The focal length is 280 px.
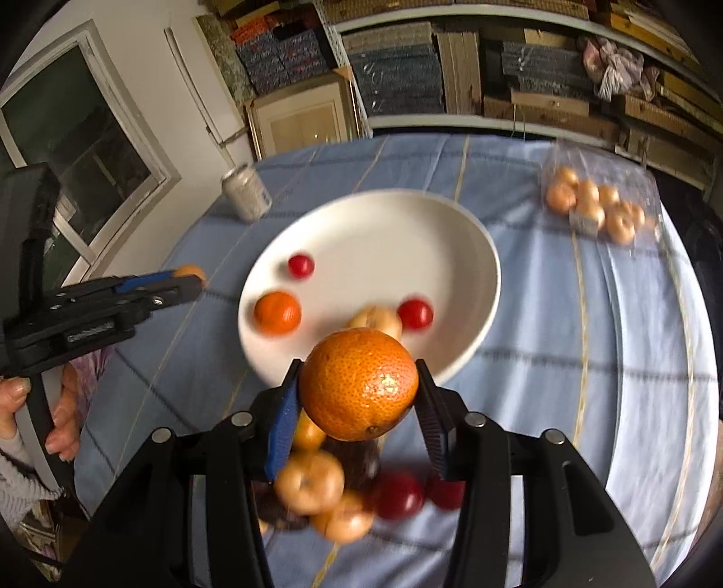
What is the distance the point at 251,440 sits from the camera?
0.07 metres

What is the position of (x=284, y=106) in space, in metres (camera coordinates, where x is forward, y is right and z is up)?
(1.114, -0.366, 0.952)

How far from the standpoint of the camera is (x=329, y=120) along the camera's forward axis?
1.09 metres

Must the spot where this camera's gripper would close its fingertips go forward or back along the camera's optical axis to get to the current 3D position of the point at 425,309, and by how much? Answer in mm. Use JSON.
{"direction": "forward", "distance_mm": 84}

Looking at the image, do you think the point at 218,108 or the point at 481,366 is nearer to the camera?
the point at 481,366

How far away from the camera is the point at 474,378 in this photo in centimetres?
20.1

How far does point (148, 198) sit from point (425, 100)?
1.39 metres

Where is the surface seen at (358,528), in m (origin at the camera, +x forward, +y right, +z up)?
(0.137, 0.001, -0.153)

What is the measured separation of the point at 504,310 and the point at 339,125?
1196 millimetres

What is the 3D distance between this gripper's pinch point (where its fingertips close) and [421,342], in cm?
10.9

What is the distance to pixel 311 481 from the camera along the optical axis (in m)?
0.14

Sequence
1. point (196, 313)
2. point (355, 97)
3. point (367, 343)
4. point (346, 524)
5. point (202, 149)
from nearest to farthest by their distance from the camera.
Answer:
point (367, 343) → point (346, 524) → point (196, 313) → point (355, 97) → point (202, 149)

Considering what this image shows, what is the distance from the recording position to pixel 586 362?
0.563 feet

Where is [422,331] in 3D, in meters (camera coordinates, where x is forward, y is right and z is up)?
(0.231, 0.055, -0.029)

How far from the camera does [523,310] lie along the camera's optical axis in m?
0.22

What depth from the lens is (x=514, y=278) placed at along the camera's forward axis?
0.786ft

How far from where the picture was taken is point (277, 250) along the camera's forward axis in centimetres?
31.9

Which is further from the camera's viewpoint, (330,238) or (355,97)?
(355,97)

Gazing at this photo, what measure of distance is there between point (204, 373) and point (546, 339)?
35.6cm

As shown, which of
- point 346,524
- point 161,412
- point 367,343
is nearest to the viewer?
point 367,343

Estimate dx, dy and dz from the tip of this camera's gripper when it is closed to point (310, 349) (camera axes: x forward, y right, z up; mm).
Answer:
(123, -45, -12)

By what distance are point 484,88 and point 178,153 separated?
1457mm

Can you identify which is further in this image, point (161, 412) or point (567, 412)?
point (161, 412)

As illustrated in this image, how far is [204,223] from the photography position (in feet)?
1.59

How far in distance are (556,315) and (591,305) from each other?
0.04 m

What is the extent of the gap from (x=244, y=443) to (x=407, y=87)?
1.33m

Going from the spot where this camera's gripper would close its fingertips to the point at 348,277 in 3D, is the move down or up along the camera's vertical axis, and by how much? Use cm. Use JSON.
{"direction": "up", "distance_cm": 5.7}
